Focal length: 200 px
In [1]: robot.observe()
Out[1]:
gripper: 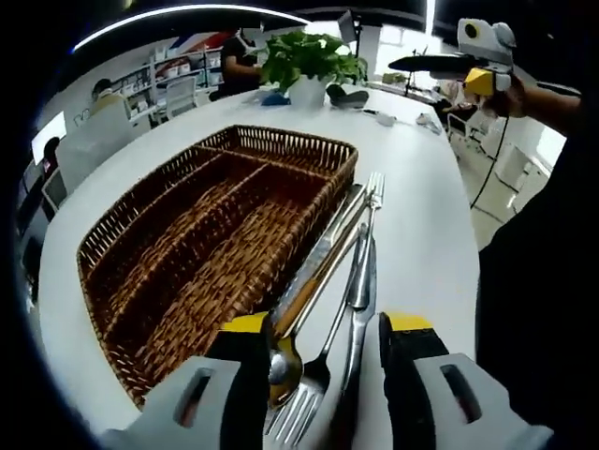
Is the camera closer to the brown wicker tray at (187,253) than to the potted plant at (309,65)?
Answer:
yep
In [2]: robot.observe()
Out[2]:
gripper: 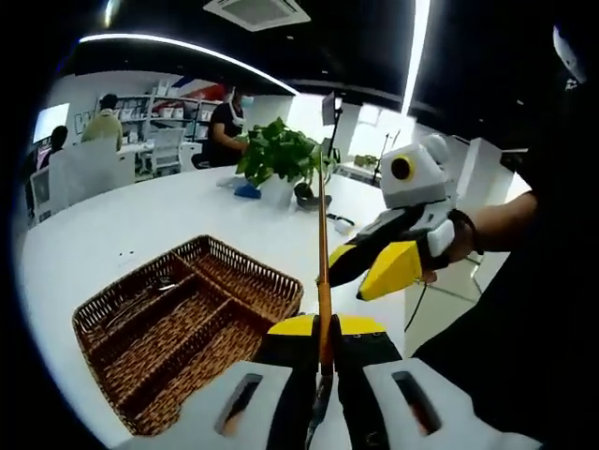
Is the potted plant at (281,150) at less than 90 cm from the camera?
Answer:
yep
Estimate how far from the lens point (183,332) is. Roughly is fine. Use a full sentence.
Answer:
Looking through the camera, point (183,332) is about 21 cm away.
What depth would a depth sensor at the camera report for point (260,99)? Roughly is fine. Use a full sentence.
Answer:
Point (260,99) appears at a camera distance of 495 cm.
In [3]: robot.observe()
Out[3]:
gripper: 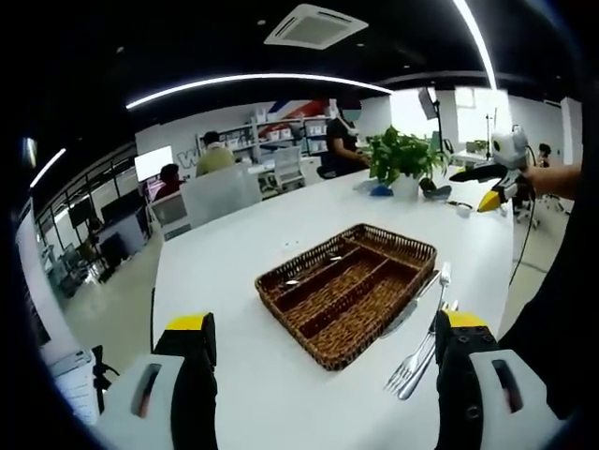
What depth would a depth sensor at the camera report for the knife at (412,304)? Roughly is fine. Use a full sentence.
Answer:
The knife at (412,304) is at a depth of 34 cm.
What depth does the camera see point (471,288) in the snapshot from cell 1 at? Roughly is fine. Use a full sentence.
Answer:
The distance between the lens and point (471,288) in the snapshot from cell 1 is 17 cm.
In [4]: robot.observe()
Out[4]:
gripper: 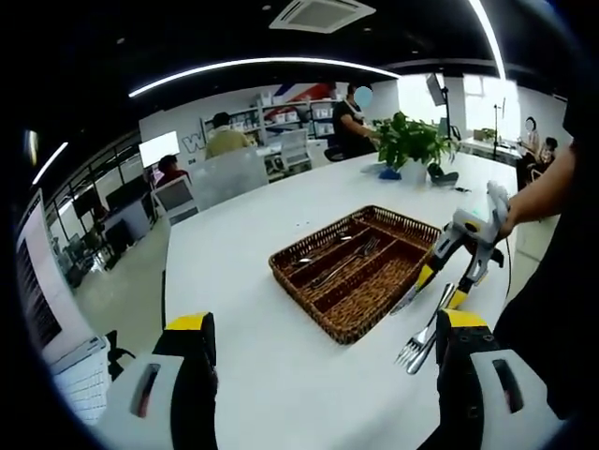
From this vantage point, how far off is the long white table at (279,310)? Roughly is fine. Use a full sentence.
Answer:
From where the picture was taken, the long white table at (279,310) is about 36 cm away.
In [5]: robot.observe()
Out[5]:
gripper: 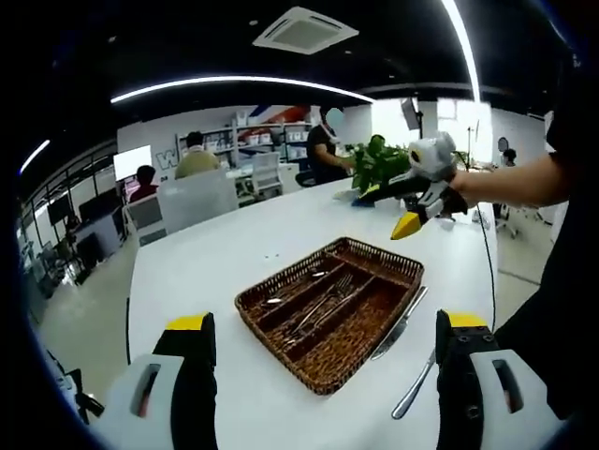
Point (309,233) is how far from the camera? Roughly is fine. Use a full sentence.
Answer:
The depth of point (309,233) is 71 cm.
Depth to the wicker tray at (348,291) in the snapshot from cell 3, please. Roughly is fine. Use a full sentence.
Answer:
The estimated depth of the wicker tray at (348,291) in the snapshot from cell 3 from the camera is 35 cm.
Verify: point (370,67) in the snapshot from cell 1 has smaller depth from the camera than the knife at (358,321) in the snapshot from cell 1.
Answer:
nope
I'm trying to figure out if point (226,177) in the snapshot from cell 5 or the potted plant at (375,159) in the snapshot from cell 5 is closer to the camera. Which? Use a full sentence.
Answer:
The nearer to the camera, of point (226,177) in the snapshot from cell 5 and the potted plant at (375,159) in the snapshot from cell 5, is the potted plant at (375,159) in the snapshot from cell 5.
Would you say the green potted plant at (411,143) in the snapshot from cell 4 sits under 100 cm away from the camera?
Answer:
yep
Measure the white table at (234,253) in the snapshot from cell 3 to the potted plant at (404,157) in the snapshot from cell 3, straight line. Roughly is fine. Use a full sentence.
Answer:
The actual distance between the white table at (234,253) in the snapshot from cell 3 and the potted plant at (404,157) in the snapshot from cell 3 is close to 75 cm.
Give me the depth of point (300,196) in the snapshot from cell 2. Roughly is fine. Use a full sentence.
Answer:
From where the picture was taken, point (300,196) in the snapshot from cell 2 is about 80 cm away.
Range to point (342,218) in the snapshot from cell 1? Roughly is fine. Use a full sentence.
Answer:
The distance between the lens and point (342,218) in the snapshot from cell 1 is 23 cm.
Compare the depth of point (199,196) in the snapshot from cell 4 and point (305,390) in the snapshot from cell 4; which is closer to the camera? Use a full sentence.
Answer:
Between point (199,196) in the snapshot from cell 4 and point (305,390) in the snapshot from cell 4, the one more in the foreground is point (305,390) in the snapshot from cell 4.
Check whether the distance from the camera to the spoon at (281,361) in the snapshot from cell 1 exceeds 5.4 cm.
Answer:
yep
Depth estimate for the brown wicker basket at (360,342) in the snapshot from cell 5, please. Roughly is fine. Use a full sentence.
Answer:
Looking through the camera, the brown wicker basket at (360,342) in the snapshot from cell 5 is about 30 cm away.
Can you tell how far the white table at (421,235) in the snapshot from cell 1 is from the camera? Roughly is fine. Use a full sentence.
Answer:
The distance from the camera to the white table at (421,235) in the snapshot from cell 1 is 22 cm.
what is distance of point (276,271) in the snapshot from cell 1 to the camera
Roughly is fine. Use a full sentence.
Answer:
Along the camera's viewing axis, point (276,271) in the snapshot from cell 1 is 13 cm out.
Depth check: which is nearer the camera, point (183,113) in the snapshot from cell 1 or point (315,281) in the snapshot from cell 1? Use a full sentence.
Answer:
Of point (315,281) in the snapshot from cell 1 and point (183,113) in the snapshot from cell 1, the one nearer the lens is point (315,281) in the snapshot from cell 1.
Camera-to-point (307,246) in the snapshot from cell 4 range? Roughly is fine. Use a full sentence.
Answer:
In camera coordinates, point (307,246) in the snapshot from cell 4 has a depth of 49 cm.
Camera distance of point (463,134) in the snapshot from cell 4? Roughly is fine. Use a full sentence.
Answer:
Point (463,134) in the snapshot from cell 4 appears at a camera distance of 356 cm.
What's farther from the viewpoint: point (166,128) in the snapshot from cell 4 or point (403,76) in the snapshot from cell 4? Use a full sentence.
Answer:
Of point (166,128) in the snapshot from cell 4 and point (403,76) in the snapshot from cell 4, the one sitting further away is point (403,76) in the snapshot from cell 4.
